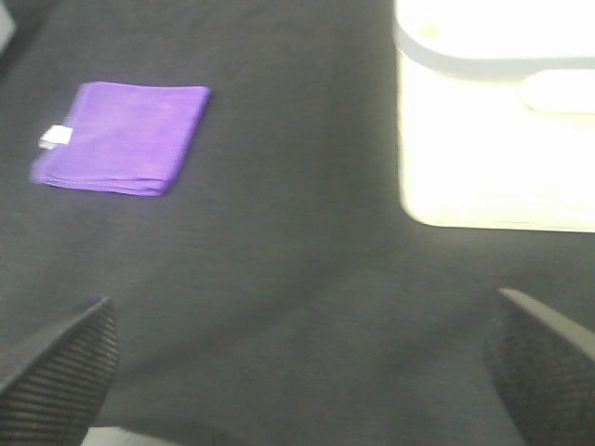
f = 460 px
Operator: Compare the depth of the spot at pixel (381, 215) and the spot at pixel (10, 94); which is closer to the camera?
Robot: That would be the spot at pixel (381, 215).
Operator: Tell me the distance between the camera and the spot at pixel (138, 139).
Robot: About 21.8 in.
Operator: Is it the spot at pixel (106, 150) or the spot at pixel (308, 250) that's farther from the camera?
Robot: The spot at pixel (106, 150) is the farther one.
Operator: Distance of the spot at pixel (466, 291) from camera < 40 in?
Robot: Yes.
